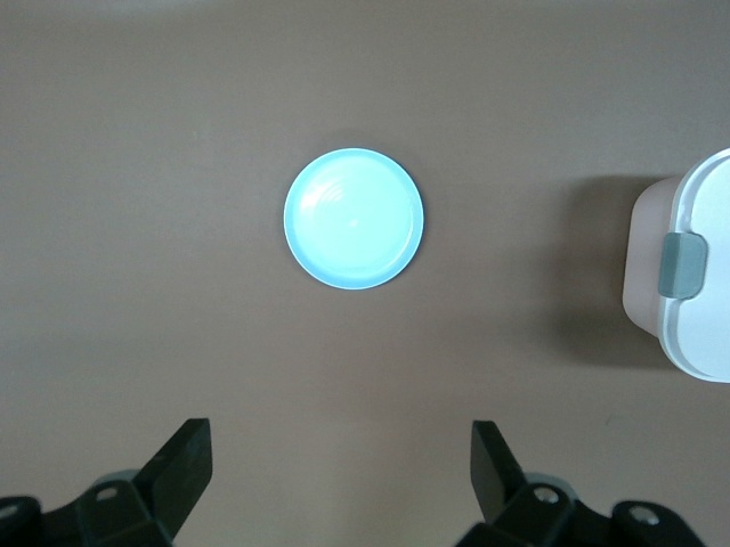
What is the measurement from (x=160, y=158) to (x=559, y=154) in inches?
21.18

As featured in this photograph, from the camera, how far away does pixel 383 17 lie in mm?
565

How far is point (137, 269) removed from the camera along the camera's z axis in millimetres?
630

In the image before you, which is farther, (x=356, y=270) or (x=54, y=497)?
(x=54, y=497)

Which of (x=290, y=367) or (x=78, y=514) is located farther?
(x=290, y=367)

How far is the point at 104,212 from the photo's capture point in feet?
2.040

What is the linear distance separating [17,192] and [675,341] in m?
0.854

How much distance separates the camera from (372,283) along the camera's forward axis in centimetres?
60.0

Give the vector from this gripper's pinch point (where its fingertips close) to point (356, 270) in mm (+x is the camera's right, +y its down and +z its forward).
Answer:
(-6, -73, 441)

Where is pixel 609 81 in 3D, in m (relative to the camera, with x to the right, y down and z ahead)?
(0.307, -0.251, 0.558)

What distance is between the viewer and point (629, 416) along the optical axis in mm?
612

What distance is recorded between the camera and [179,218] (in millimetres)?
617

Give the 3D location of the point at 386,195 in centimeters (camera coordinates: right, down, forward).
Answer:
(2.3, -11.0, 58.7)

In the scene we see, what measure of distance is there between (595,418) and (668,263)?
0.909ft

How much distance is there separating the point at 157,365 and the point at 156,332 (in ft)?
0.164

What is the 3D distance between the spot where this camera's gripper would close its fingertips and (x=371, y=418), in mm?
493

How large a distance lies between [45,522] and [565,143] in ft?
2.032

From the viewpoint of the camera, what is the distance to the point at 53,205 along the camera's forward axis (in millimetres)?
625

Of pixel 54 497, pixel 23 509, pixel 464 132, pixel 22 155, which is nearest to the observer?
pixel 23 509

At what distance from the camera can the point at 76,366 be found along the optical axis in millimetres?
655

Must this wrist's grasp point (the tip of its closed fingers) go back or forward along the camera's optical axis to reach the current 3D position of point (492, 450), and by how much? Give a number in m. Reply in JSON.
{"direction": "back", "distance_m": 0.037}

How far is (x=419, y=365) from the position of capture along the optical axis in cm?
62.2

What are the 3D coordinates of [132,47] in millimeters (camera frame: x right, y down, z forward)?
(-318, -312, 590)

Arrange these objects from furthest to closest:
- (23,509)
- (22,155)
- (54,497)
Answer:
(54,497) > (22,155) > (23,509)

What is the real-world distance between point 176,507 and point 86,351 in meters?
0.640

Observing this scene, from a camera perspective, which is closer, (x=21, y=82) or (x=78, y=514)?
(x=78, y=514)

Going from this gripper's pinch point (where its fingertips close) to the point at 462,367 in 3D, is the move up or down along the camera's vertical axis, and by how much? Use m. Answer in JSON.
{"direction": "down", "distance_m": 0.063}
